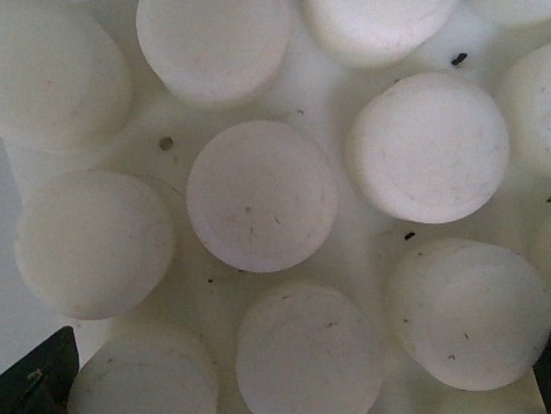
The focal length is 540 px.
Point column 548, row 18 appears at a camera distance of 4.1 inches.
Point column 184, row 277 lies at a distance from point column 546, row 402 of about 2.8 inches.
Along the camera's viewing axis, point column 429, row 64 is 4.3 inches out.
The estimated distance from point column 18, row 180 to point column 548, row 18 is 4.2 inches.
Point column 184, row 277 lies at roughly 4.2 inches from the camera.
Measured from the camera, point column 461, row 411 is 4.0 inches away.
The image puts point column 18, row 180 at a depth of 4.3 inches.
